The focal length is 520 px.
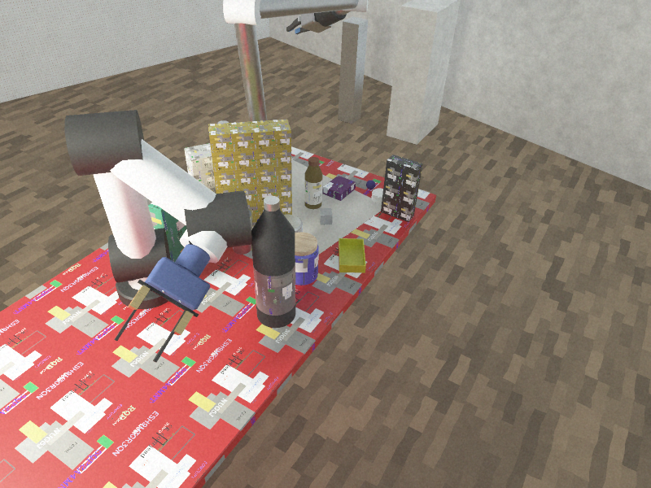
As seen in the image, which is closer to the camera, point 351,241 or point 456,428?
point 351,241

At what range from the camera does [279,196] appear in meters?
1.351

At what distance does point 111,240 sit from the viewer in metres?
1.116

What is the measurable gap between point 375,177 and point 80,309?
933 mm

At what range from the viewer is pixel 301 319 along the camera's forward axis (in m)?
1.166

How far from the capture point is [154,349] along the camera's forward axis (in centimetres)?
108.7

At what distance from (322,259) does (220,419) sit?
0.504 m

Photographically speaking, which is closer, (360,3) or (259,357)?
(259,357)

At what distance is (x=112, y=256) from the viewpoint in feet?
3.603

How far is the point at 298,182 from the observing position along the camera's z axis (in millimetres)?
1612

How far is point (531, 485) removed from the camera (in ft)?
5.510

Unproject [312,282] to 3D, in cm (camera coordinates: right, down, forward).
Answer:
(-3.1, 9.4, 126.1)

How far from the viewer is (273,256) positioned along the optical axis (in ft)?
3.326

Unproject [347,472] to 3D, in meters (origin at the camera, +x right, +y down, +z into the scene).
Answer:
(0.073, 0.751, 1.693)

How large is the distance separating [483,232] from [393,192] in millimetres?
1454

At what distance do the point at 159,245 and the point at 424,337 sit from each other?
134.7 cm

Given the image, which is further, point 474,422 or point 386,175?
point 474,422
